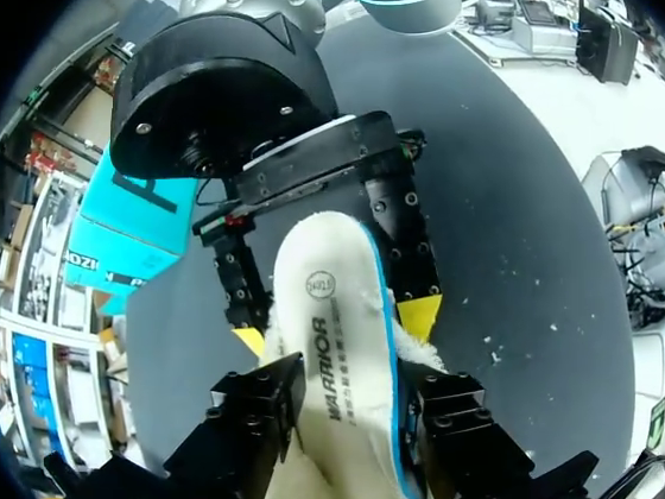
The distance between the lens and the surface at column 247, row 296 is 131 mm.
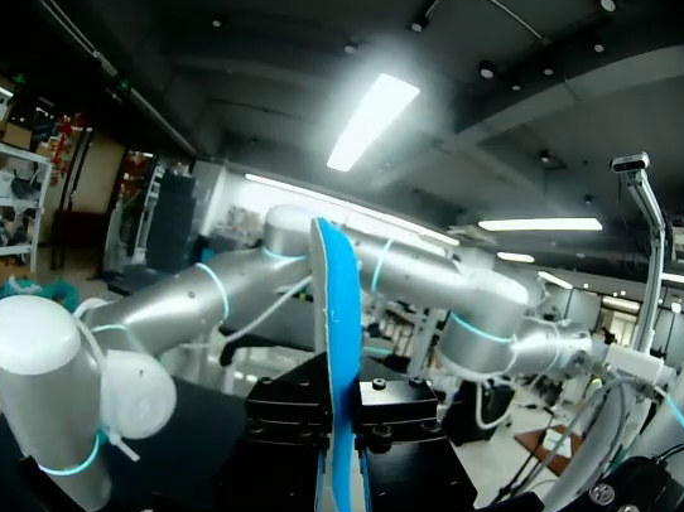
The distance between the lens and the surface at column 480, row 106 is 2187 mm.
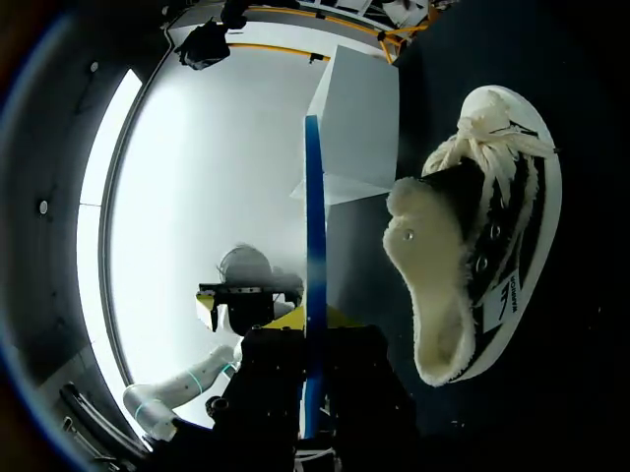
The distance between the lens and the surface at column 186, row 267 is 1355 mm.
